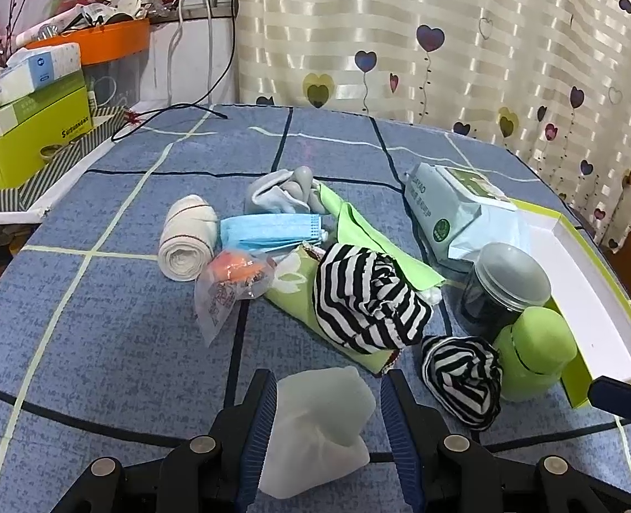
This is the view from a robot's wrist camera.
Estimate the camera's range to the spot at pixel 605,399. 4.8 inches
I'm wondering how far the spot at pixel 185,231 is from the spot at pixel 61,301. 5.1 inches
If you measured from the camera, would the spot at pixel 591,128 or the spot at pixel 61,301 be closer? The spot at pixel 61,301
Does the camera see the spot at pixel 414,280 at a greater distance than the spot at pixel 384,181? No
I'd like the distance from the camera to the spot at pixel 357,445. 6.4 inches
